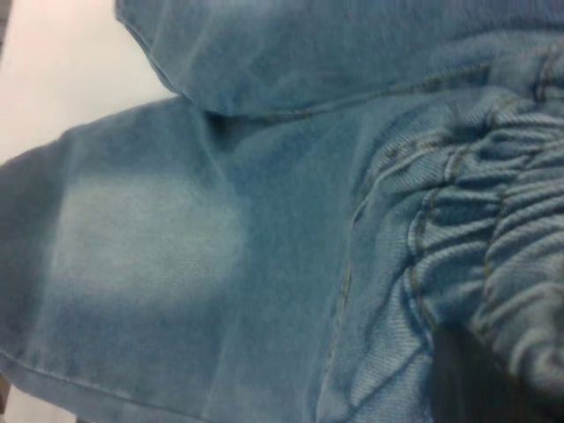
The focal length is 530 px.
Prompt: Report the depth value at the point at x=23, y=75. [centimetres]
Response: 69.6

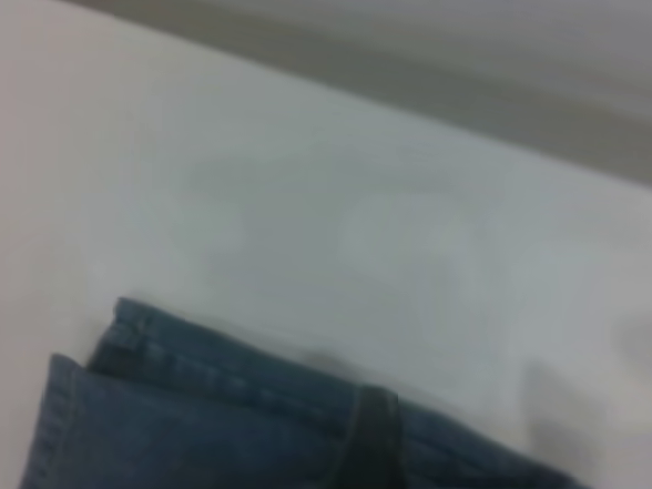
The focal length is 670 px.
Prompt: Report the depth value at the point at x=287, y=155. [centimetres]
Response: 41.3

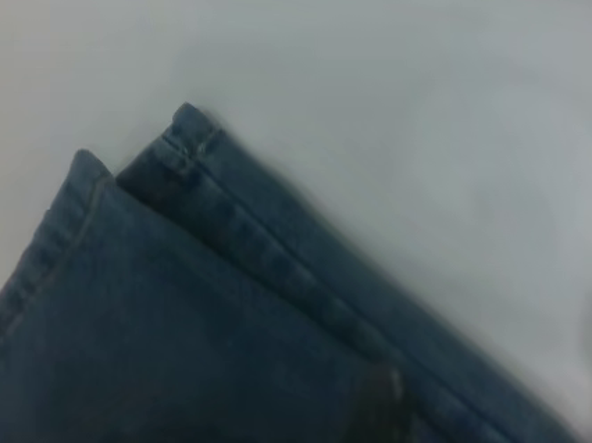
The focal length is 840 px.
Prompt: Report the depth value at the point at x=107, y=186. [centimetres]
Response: 38.9

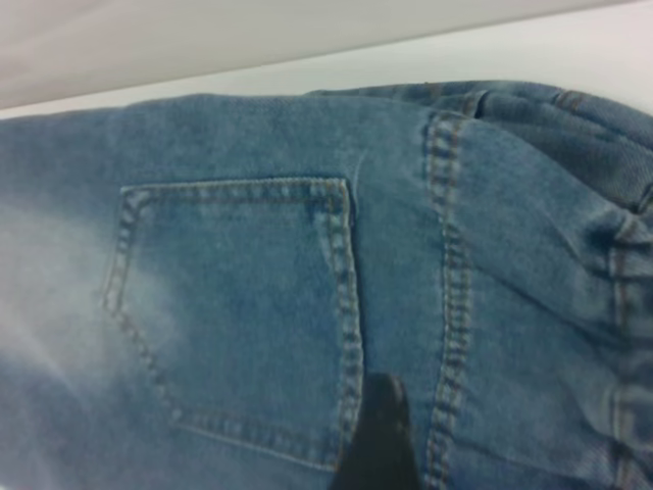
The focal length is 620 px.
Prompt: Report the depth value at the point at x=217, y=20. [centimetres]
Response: 44.8

